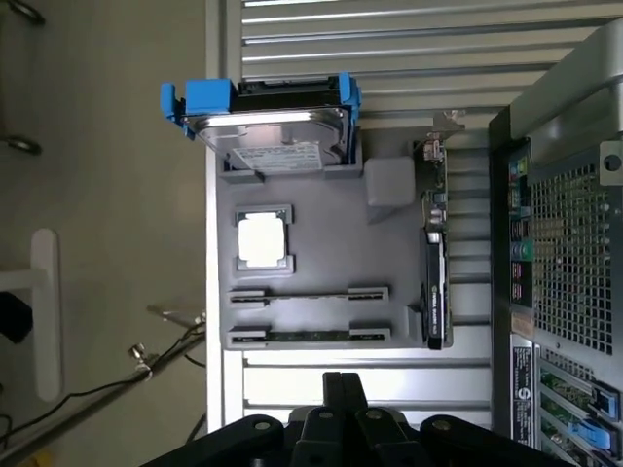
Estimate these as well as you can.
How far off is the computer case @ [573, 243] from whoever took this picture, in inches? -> 9.7 in.
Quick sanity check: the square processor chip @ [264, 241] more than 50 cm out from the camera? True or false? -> False.
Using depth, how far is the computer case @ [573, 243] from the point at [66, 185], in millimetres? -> 1507 mm.
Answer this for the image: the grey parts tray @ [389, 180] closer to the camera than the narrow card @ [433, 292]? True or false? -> True.
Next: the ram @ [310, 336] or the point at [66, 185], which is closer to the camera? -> The ram @ [310, 336].
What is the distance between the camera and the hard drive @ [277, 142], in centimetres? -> 26.3 cm.
